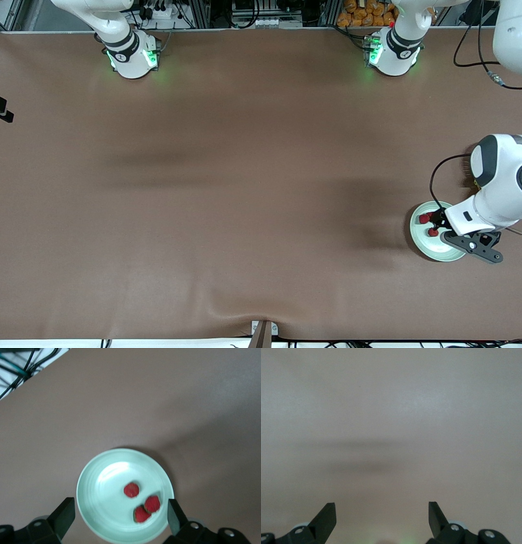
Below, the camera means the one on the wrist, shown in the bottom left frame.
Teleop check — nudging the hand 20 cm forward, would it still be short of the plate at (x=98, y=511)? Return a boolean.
false
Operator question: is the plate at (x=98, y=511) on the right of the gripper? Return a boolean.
false
